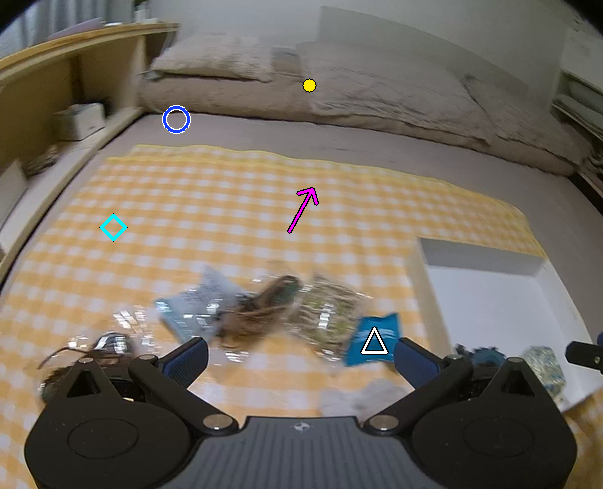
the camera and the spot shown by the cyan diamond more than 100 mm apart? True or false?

true

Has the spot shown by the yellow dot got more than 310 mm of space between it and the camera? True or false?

true

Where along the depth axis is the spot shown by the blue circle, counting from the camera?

640 mm

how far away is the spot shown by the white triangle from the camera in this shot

275 mm

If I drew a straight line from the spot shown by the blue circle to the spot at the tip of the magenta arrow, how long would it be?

488 mm

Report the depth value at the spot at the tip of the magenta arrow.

484 mm

